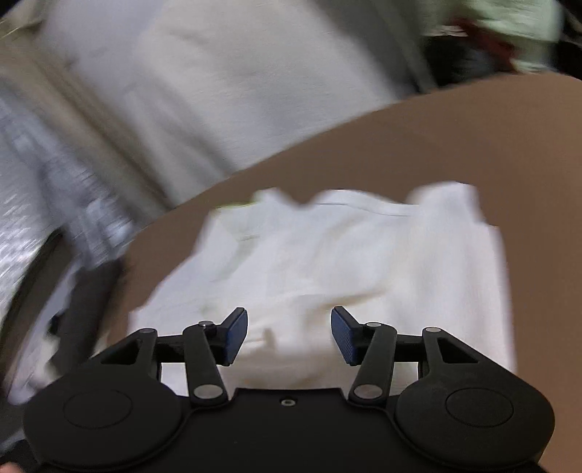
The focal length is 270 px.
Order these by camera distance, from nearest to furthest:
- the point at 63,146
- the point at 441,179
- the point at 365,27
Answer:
1. the point at 441,179
2. the point at 365,27
3. the point at 63,146

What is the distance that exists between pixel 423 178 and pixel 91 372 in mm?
327

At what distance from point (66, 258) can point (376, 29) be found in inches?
62.14

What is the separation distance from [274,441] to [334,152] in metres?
0.431

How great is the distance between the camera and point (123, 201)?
1.189 meters

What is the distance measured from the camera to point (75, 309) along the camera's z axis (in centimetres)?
52.5

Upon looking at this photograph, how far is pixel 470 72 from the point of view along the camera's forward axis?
0.513 metres

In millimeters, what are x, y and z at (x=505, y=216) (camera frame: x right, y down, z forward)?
(204, -29, 186)

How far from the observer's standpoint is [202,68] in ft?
2.033

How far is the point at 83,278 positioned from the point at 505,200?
2.897 feet

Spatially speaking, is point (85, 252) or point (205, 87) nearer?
point (205, 87)

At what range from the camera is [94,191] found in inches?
42.18

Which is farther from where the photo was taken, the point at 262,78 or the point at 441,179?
the point at 262,78

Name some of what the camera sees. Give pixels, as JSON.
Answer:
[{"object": "shirt", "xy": [327, 254]}]

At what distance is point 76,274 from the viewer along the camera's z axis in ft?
2.054

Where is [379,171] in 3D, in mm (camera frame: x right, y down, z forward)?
(124, -99, 326)

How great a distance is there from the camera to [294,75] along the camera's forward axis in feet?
1.983

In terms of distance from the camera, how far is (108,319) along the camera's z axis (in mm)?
532
